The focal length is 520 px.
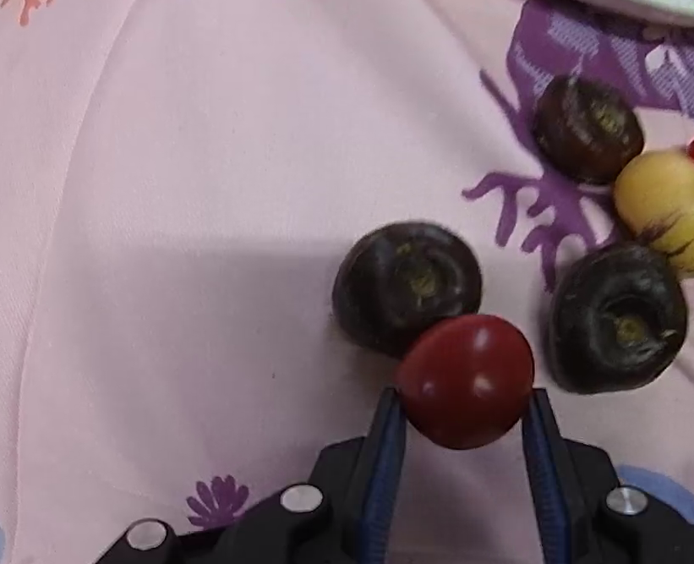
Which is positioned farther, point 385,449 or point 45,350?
point 45,350

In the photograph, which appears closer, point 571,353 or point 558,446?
point 558,446

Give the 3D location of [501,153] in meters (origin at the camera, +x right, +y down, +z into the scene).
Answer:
(0.052, -0.044, 0.169)

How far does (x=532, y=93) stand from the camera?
0.606 ft

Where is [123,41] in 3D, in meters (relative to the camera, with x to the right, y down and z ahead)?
(-0.098, -0.097, 0.187)

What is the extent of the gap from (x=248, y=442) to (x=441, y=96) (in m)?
0.133

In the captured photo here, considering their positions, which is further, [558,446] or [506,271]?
[506,271]

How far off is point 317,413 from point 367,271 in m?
0.045

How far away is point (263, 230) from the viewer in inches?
6.58

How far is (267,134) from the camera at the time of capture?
176mm

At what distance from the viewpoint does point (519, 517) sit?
0.143 metres

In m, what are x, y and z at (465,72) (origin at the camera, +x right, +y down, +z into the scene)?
(0.041, -0.077, 0.175)

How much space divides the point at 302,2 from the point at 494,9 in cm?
8.2

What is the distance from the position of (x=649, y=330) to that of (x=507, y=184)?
0.069 meters

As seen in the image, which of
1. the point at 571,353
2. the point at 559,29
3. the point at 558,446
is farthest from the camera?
the point at 559,29

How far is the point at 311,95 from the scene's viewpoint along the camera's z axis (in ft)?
0.592

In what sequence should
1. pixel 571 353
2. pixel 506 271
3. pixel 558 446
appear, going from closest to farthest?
pixel 558 446 → pixel 571 353 → pixel 506 271

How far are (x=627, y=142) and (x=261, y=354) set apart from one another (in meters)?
0.143

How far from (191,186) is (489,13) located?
14.0 centimetres

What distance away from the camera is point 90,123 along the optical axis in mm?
177

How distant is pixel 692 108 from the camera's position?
0.602ft

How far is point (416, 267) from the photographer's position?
5.73 inches

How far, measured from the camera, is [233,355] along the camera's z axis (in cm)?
15.6
